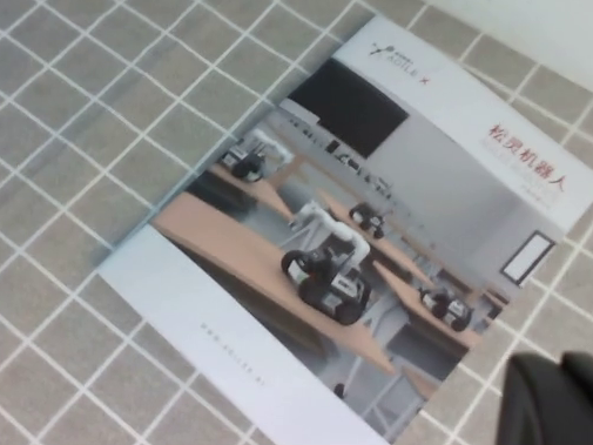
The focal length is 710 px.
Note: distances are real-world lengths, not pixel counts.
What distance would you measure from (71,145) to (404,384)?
0.273 meters

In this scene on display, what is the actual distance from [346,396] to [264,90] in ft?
0.720

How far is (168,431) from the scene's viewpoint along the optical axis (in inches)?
16.72

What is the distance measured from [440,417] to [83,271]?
0.241 m

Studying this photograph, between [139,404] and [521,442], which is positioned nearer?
[521,442]

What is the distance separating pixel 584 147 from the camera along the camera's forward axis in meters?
0.511

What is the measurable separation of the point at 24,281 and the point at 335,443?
0.220m

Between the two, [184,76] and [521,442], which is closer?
[521,442]

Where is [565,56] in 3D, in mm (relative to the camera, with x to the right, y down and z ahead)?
(191, -118, 516)

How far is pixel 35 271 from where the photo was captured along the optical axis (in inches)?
17.99

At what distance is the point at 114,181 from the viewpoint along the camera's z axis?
480 millimetres

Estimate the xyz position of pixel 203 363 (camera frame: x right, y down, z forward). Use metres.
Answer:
(-0.057, 0.087, 0.437)

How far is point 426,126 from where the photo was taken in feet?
1.657

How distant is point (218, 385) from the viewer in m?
0.433

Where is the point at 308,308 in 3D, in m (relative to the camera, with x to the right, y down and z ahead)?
(0.007, 0.054, 0.451)

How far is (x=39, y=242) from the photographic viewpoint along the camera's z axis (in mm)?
464

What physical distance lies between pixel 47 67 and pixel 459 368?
0.349m

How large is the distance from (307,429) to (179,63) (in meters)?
0.269

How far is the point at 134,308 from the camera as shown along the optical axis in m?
0.449

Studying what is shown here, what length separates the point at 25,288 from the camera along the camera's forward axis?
45.3 centimetres
